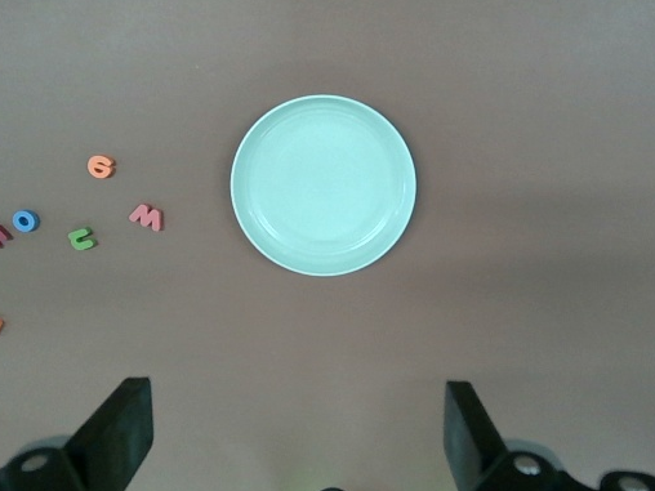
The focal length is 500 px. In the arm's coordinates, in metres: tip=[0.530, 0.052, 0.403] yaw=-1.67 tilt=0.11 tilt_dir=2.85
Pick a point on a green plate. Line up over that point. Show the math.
Green plate: pixel (322, 184)
Where the gripper would land: (329, 185)
Error right in the picture ≈ -0.008 m
Error up in the picture ≈ 0.000 m
Picture right, in the arm's axes = (cos(yaw), sin(yaw)) = (cos(-1.67), sin(-1.67)) = (-0.099, -0.995)
Picture up, in the arm's axes = (-sin(yaw), cos(yaw)) = (0.995, -0.099)
Move = error right × picture right + error up × picture up = -0.008 × (-0.099, -0.995) + 0.000 × (0.995, -0.099) = (0.001, 0.008) m
Target = tip + move = (0.530, 0.052) + (0.001, 0.008) = (0.531, 0.060) m
Distance to move = √(0.001² + 0.008²) = 0.008 m
Lined up already (within 0.02 m)? 0.008 < 0.02, so yes
